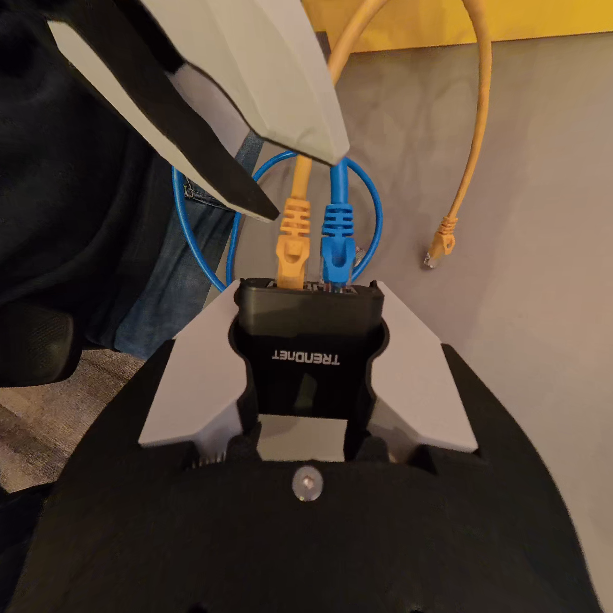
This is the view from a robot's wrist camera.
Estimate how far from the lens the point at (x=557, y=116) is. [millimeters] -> 215
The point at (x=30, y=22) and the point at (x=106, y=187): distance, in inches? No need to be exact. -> 8
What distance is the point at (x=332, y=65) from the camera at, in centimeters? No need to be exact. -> 8
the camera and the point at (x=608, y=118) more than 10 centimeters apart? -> Yep.
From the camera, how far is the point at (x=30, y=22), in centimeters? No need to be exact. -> 9
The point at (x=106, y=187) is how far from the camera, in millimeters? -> 271
